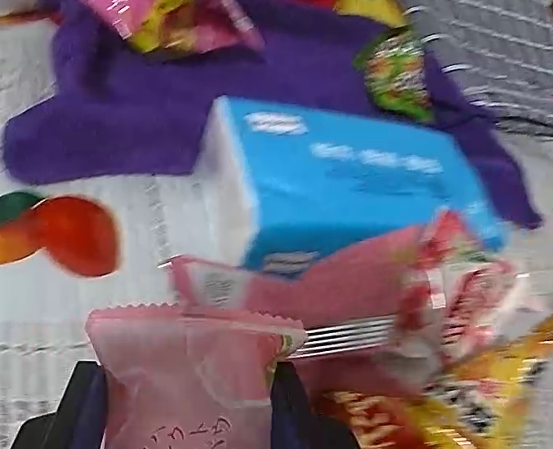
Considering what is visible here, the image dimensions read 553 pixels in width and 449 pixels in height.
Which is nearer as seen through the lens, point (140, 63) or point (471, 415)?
point (471, 415)

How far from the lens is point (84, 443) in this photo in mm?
84

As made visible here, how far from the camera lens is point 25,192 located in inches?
9.17

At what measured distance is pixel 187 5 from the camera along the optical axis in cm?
31.2

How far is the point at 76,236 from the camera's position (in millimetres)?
227

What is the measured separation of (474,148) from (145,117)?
27.6 centimetres

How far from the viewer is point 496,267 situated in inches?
9.48

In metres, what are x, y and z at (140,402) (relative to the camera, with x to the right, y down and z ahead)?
(-0.030, 0.041, 0.107)

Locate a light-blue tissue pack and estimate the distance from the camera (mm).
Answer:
[340, 180], 227 mm

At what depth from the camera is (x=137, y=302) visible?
0.710 ft

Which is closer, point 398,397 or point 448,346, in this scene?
point 398,397

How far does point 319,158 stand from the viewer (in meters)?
0.232

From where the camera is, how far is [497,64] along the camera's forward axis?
0.531 m

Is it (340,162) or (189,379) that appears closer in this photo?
(189,379)

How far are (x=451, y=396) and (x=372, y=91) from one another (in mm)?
268

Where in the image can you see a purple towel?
[160,99]

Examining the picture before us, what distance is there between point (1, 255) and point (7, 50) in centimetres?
18.8

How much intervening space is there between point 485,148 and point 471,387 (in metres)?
0.238

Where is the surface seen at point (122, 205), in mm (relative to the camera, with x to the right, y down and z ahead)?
(-79, -10, 251)
